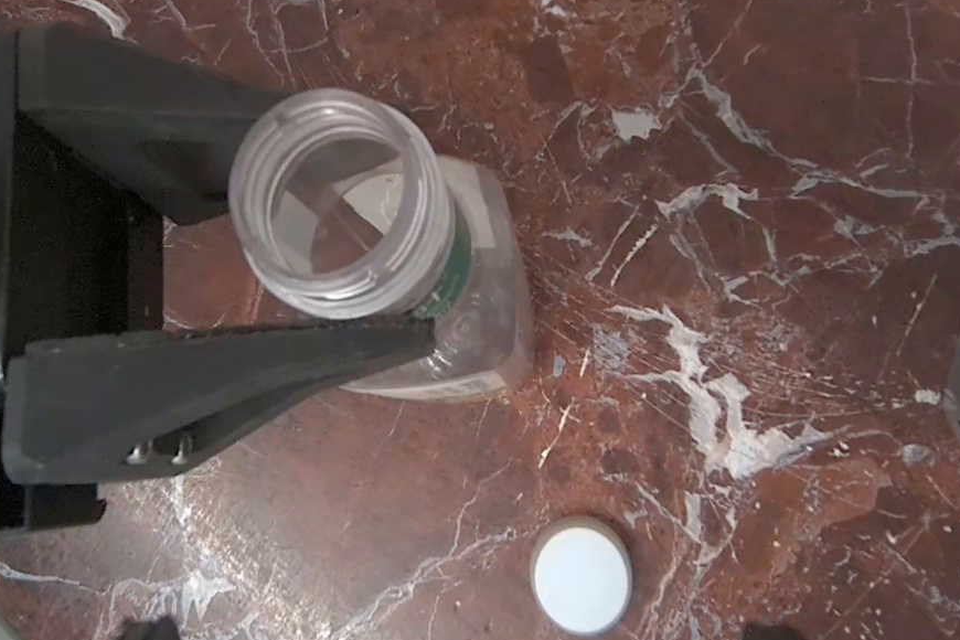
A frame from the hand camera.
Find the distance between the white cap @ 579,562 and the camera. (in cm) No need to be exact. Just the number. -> 30
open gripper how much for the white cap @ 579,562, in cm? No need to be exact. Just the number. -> 4
